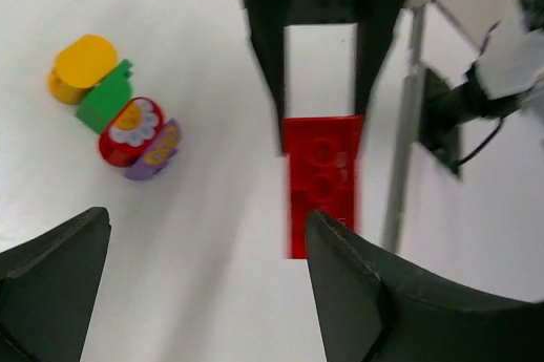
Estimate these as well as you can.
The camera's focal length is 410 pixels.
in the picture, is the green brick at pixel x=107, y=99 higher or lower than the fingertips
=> In the picture, the green brick at pixel x=107, y=99 appears higher than the fingertips.
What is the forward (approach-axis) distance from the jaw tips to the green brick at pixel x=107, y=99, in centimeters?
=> Around 19.4 centimeters to go.
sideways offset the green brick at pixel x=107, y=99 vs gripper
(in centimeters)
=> Looks like 9.4 centimeters to the left.
